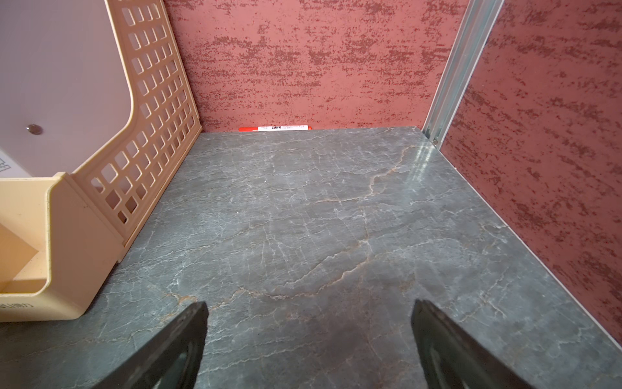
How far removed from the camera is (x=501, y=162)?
0.320 metres

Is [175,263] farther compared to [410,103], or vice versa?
[410,103]

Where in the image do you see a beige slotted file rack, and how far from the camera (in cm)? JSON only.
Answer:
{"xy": [61, 242], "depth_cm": 16.5}

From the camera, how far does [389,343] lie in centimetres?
17.2

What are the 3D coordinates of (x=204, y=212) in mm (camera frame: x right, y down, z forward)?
(-129, 26, 274)

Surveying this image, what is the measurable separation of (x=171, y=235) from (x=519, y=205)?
1.470 ft

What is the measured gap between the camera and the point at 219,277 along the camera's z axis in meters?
0.211

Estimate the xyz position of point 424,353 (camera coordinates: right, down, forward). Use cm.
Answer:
(4.6, 5.9, 8.5)

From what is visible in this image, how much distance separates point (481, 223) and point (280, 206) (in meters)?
0.248

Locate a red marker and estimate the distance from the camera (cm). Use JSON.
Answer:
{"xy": [274, 127], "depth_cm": 43.9}

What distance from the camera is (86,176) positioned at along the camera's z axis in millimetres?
190

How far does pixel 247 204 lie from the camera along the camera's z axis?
284 mm

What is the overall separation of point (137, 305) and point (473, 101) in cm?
51.4

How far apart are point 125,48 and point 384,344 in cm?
37.8

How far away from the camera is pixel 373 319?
0.605ft

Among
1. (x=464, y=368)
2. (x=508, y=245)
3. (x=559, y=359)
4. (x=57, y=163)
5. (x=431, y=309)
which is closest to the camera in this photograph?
(x=464, y=368)

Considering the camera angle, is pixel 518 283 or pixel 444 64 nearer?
pixel 518 283

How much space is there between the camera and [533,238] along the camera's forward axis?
0.281m

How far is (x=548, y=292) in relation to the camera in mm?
204
